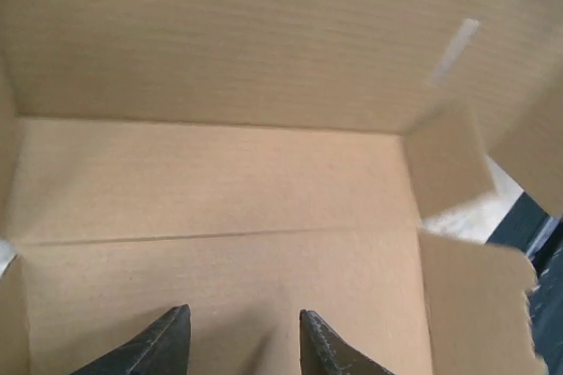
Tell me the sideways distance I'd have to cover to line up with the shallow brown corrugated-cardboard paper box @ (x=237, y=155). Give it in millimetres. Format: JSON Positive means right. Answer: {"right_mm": -4}
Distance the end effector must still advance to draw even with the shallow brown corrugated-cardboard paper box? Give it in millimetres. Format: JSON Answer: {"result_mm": 66}
